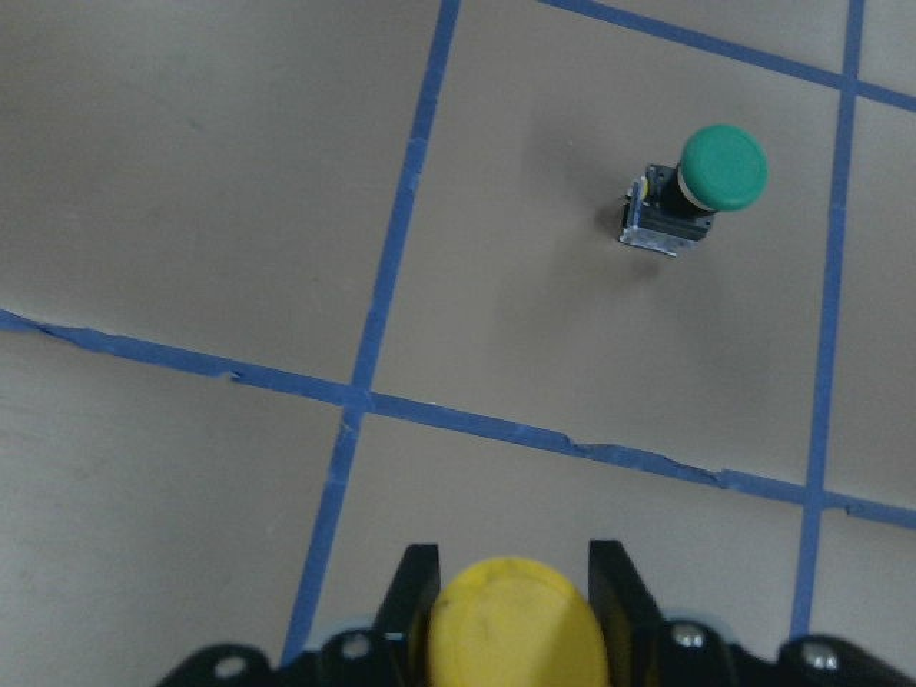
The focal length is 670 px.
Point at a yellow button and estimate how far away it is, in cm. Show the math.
Position in the image: (510, 626)
Edges: (431, 622), (596, 622)
Size in the image = 596 − 431 = 165 px
Real size ≈ 3.3 cm
Depth = focal length × real size ÷ size in the image = 670 × 3.3 ÷ 165 = 13.4 cm
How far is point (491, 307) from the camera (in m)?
0.334
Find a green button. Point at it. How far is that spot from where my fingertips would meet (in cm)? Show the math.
Where the fingertips would meet: pixel (509, 583), depth ≈ 16.0 cm
Green button: pixel (723, 161), depth ≈ 27.9 cm
Ahead = object depth − fingertip depth = 27.9 − 16.0 = 11.9 cm
Right of the fingertips ≈ 9.8 cm
Down from the fingertips ≈ -13.4 cm
Distance = √(ahead² + right² + down²) = √(11.9² + 9.8² + (-13.4)²) = 20.4 cm
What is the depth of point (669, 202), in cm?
30.6
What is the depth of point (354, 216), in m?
0.331
